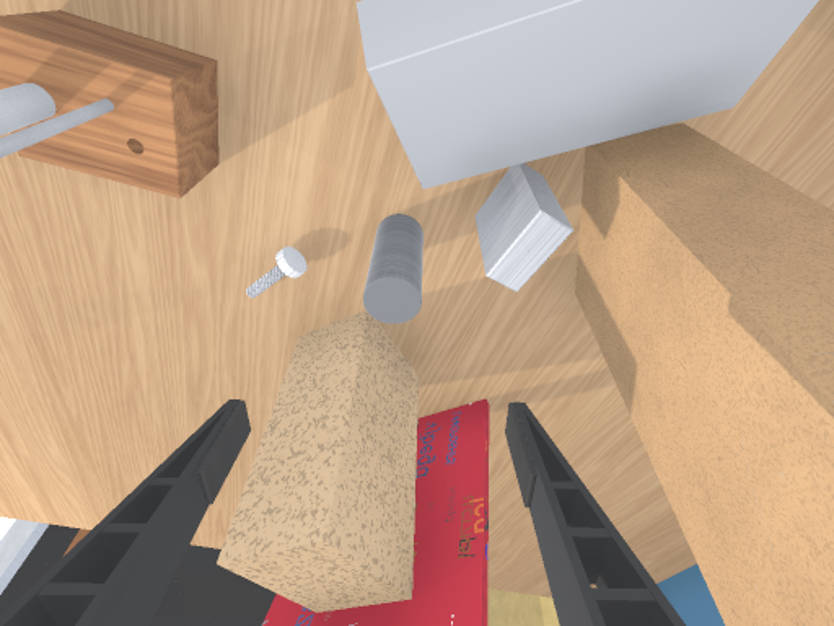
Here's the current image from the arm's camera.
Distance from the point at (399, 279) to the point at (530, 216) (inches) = 2.5
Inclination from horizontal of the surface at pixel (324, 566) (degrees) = 0
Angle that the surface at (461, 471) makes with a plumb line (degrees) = 18
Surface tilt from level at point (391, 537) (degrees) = 90
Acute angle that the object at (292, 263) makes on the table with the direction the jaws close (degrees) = 38
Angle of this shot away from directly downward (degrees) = 39
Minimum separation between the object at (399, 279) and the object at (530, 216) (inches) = 1.3
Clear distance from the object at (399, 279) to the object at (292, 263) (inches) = 1.9
